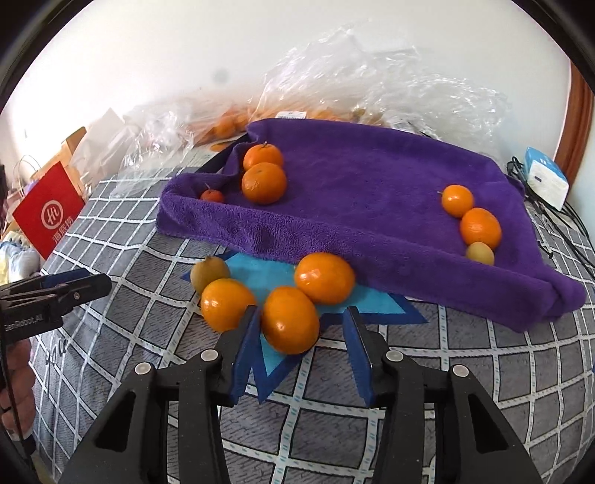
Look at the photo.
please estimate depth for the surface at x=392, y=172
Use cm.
Approx. 23.3 cm
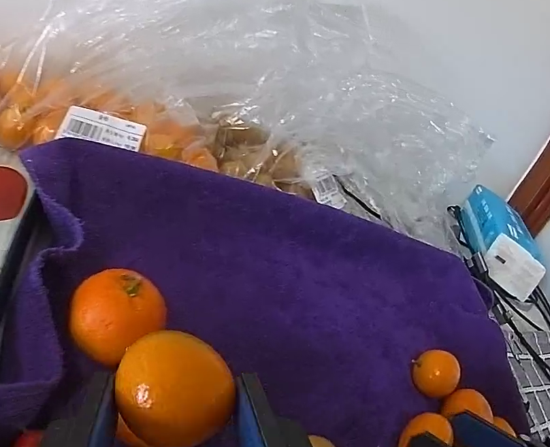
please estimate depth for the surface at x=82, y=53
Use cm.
Approx. 26.0 cm
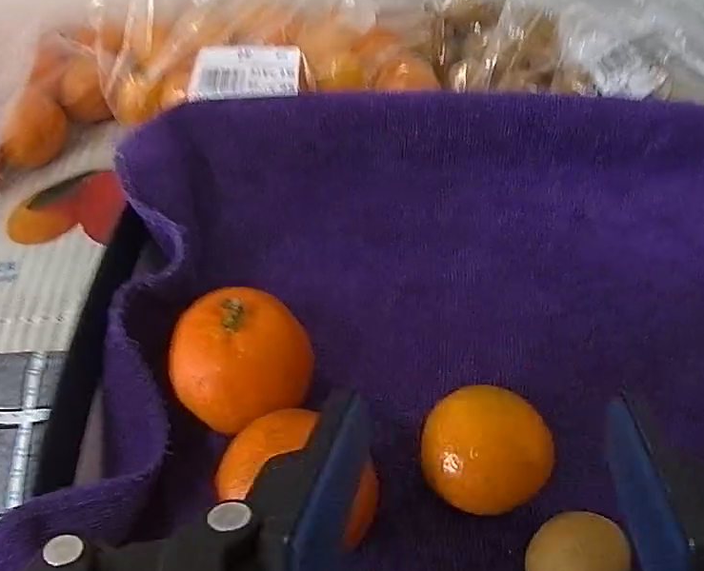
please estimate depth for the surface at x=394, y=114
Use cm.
Approx. 21.8 cm
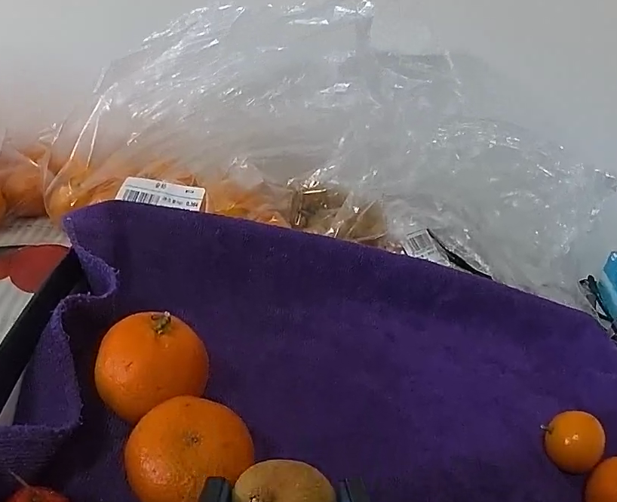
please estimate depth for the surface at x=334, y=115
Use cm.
Approx. 34.5 cm
